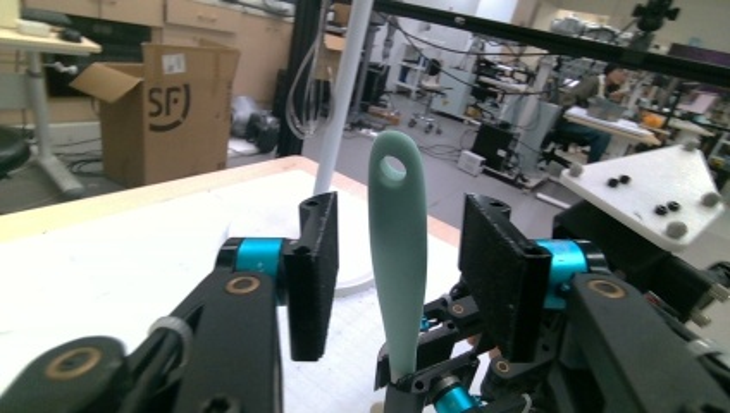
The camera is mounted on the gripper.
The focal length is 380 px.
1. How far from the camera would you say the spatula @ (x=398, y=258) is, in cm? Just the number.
10.0
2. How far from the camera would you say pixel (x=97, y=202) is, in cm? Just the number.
47.3
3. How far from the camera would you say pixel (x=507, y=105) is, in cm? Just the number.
336.9
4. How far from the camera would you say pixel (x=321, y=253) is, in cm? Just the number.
8.0
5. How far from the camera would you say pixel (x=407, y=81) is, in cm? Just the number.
471.8
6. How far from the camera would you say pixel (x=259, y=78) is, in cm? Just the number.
319.5
